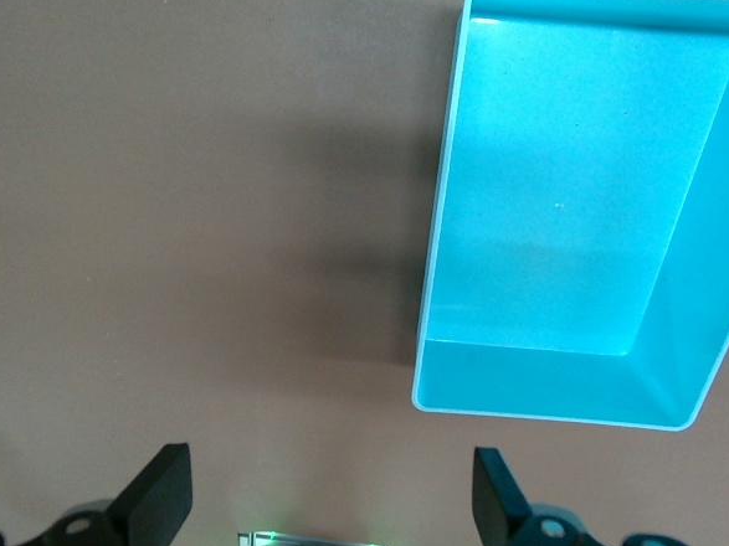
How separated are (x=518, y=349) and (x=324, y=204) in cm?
24.8

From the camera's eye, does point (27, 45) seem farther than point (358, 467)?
No

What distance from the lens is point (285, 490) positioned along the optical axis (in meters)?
0.592

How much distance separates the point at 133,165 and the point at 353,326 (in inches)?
10.12

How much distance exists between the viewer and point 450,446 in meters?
0.553

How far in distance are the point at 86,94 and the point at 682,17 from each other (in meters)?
0.481

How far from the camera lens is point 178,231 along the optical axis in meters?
0.461

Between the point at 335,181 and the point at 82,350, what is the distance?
0.338 metres

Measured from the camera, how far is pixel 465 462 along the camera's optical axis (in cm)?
56.2

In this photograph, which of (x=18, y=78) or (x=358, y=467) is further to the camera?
(x=358, y=467)

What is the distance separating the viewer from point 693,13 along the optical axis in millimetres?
343

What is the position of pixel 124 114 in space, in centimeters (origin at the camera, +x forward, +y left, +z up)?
(42.0, 20.9, 13.8)

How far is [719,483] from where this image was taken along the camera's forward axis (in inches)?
22.05

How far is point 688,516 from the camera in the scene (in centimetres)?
58.3

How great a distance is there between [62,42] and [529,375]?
1.649 feet

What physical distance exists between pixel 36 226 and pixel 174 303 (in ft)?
0.484

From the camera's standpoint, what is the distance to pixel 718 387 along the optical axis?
0.507 m

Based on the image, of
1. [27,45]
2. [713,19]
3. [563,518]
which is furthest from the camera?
[27,45]

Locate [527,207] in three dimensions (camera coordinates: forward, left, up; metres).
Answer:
(0.439, -0.149, 0.059)

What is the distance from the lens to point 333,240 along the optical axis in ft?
1.504

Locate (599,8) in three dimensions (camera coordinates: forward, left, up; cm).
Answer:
(34.6, -16.9, 19.1)

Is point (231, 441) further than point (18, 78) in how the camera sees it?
Yes

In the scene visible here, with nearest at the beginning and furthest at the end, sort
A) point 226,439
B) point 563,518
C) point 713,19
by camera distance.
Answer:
point 563,518 < point 713,19 < point 226,439
